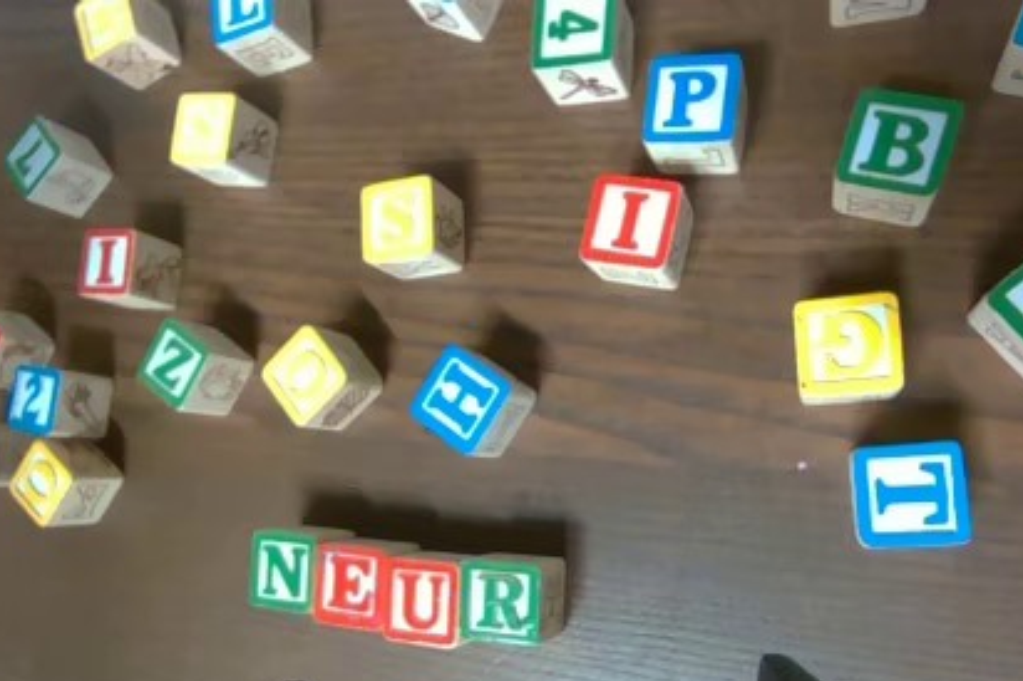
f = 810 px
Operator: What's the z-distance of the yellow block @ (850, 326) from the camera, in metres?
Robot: 0.246 metres
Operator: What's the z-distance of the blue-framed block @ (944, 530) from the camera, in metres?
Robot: 0.234 metres
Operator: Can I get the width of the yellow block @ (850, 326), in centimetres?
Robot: 2.9 centimetres
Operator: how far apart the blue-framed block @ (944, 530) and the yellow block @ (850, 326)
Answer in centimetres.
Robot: 6.6 centimetres
